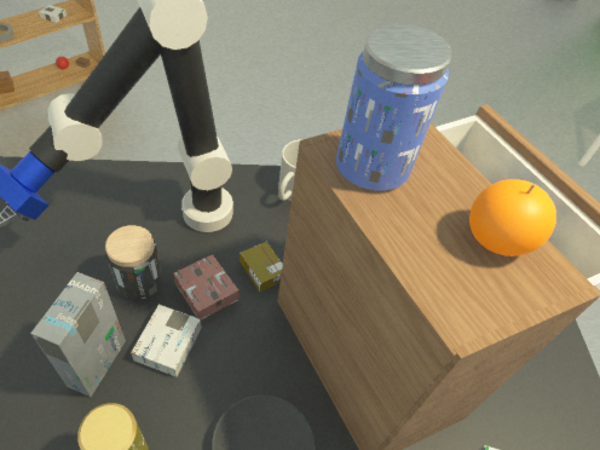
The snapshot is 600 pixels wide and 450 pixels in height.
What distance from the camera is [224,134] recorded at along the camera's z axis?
2.164 meters

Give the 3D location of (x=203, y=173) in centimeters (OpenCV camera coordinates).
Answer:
(-15.3, -8.1, 78.9)

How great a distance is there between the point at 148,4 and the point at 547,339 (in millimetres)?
563

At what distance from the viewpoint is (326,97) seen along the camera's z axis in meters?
2.398

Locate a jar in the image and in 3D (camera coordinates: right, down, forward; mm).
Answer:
(133,261), at (-244, 54, 715)

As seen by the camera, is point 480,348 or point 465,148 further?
point 465,148

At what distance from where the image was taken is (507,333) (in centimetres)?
43.7

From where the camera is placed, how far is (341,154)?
52.2cm

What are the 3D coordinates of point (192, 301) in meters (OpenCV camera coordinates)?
(-0.167, 0.120, 0.767)

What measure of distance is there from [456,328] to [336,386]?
296 mm

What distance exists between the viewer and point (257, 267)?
2.712 feet

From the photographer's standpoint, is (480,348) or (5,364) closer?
(480,348)

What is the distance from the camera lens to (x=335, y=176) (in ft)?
1.770

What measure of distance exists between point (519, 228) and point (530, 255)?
6.3 cm

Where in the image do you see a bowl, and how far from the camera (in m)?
[263,448], 0.663 m

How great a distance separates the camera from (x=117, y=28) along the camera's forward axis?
2.621m

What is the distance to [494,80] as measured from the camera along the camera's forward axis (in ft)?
8.552

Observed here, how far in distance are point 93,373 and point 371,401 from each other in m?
0.378

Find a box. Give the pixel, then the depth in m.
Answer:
(167,340), 0.720 m
